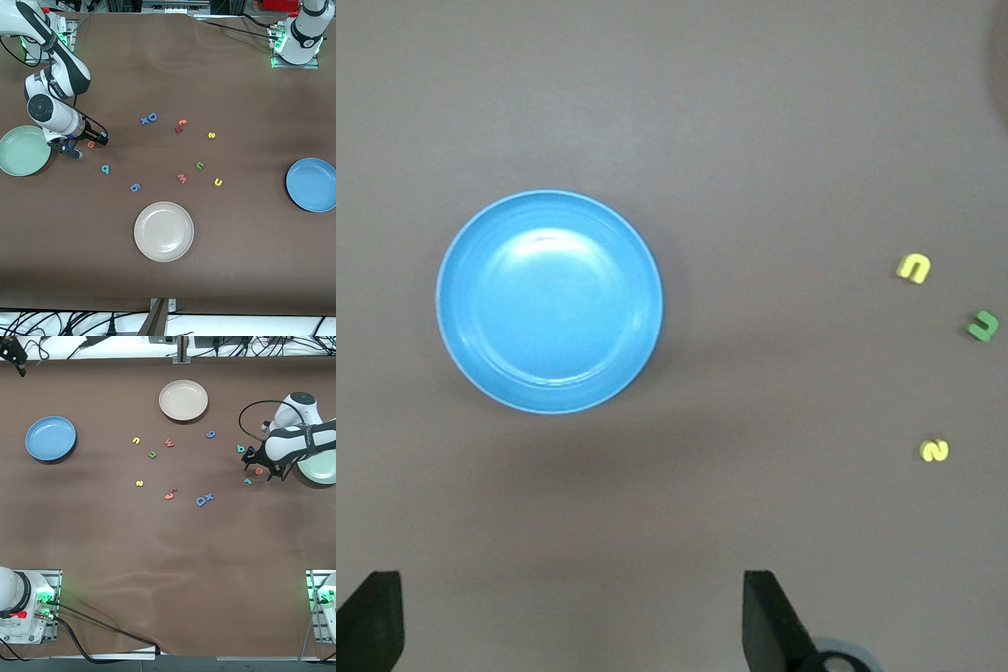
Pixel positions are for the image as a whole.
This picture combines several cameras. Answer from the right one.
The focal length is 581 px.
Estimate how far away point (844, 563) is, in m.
0.594
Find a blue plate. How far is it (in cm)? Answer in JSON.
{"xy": [549, 299], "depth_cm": 52.4}
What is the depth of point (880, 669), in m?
0.623
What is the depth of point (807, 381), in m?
0.551
